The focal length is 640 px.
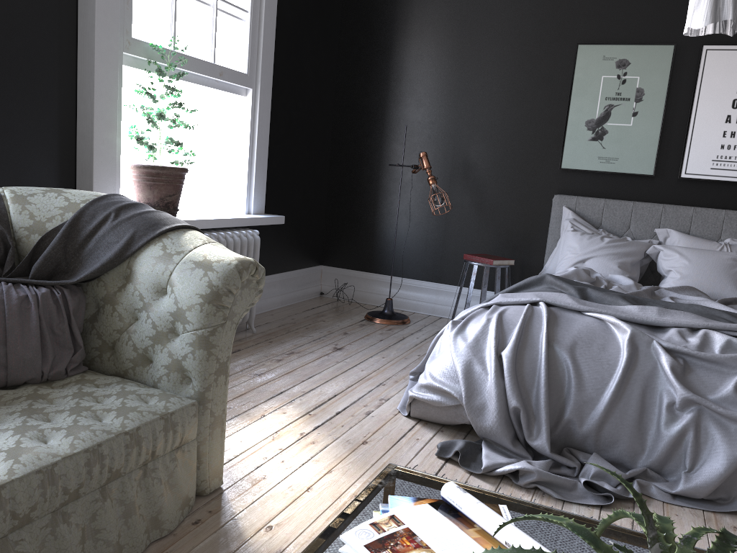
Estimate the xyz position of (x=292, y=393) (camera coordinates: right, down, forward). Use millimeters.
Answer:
(-451, 620, 3794)

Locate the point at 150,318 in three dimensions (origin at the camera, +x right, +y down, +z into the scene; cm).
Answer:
(-85, 11, 250)

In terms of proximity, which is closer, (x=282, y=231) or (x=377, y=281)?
(x=282, y=231)

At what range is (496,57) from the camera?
584 cm

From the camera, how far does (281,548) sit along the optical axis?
7.35 feet

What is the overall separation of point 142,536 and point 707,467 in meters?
2.38

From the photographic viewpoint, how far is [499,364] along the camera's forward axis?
127 inches

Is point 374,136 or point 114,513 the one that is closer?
point 114,513

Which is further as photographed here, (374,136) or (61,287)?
(374,136)

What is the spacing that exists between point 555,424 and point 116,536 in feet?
6.74

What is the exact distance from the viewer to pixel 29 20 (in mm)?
3336

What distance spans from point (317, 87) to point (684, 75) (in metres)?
3.24

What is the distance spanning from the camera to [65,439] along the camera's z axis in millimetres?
1951

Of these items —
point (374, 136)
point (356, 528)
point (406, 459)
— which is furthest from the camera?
point (374, 136)

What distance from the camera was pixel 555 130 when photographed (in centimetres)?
572

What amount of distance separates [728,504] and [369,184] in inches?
176

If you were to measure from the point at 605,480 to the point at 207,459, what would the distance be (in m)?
1.78

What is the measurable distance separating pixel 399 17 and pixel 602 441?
463cm

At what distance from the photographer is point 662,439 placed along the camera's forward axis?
295 centimetres

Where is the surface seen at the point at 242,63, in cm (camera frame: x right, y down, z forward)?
(-97, -174, 491)

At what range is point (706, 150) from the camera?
522cm

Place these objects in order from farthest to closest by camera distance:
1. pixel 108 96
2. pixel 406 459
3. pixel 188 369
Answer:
pixel 108 96 > pixel 406 459 > pixel 188 369

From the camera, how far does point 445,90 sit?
19.9 ft
